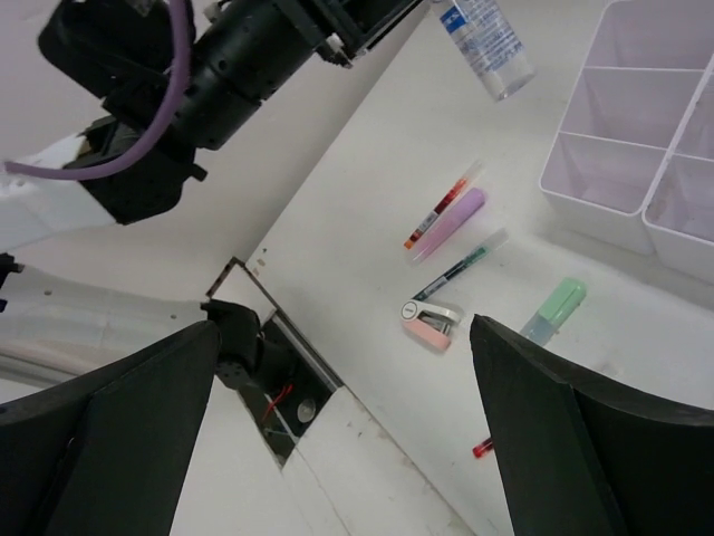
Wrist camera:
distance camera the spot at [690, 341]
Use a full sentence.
The spot at [690, 341] sits 33.3 cm from the camera.
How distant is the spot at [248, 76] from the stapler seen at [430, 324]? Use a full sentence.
distance from the stapler seen at [430, 324] to the spot at [248, 76] is roughly 30.1 cm
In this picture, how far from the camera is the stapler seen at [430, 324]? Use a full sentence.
The distance between the camera and the stapler seen at [430, 324] comes out to 47.1 cm.
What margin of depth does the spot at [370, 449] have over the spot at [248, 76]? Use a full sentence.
The offset in depth of the spot at [370, 449] relative to the spot at [248, 76] is 18.9 cm.
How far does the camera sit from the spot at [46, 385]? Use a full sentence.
Seen from the camera, the spot at [46, 385] lies at a depth of 68.5 cm.
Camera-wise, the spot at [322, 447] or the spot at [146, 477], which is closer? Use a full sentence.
The spot at [322, 447] and the spot at [146, 477] differ in depth, and the closer of them is the spot at [146, 477].
